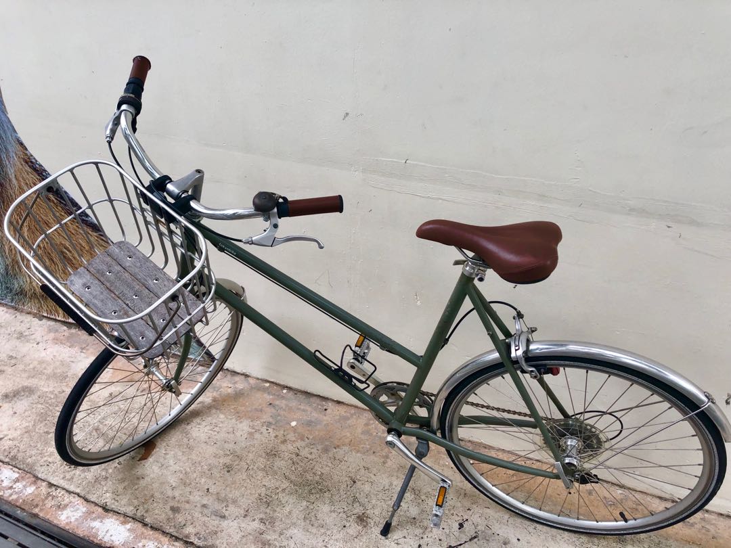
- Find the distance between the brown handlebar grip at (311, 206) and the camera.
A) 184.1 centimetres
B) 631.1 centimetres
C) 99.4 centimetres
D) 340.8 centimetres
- C
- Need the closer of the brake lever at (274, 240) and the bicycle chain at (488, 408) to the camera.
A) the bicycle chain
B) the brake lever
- B
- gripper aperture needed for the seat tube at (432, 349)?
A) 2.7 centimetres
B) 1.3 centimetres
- A
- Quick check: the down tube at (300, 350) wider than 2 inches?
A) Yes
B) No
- B
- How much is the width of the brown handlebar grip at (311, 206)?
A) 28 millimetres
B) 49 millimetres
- A
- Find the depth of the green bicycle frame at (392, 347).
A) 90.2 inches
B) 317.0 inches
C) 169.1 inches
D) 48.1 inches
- D
